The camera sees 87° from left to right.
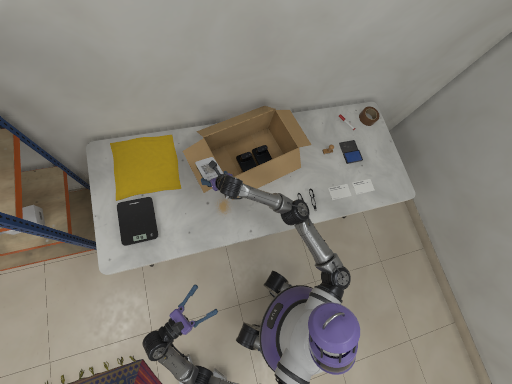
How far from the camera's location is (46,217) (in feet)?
4.832

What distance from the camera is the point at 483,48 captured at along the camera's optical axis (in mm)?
1580

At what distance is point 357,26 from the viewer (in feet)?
3.790

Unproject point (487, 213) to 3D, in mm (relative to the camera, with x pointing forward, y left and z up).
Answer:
(1808, -1557, -145)

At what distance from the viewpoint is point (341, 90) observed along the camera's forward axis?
161.3 cm

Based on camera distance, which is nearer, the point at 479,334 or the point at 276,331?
the point at 276,331

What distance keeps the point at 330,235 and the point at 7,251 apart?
2108 millimetres

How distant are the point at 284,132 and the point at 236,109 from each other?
305 mm

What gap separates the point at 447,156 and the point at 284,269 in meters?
1.490

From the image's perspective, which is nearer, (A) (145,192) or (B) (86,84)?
(B) (86,84)

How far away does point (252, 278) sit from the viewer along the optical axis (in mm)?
2060

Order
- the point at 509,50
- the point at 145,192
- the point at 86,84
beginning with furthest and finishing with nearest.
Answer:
the point at 509,50
the point at 145,192
the point at 86,84

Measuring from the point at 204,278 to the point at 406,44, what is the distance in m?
1.912

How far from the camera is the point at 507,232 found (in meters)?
1.714

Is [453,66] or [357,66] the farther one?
[453,66]

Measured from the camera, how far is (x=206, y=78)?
121.7cm

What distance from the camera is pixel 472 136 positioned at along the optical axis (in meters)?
1.802

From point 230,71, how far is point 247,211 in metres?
0.693

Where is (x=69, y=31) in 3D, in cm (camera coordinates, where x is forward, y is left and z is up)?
(85.5, 59.3, 51.0)

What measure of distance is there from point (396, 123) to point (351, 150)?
3.322ft

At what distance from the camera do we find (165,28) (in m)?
0.931

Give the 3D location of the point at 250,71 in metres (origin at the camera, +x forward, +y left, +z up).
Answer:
(1.249, 0.026, 0.560)

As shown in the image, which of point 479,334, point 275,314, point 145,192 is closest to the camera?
point 275,314
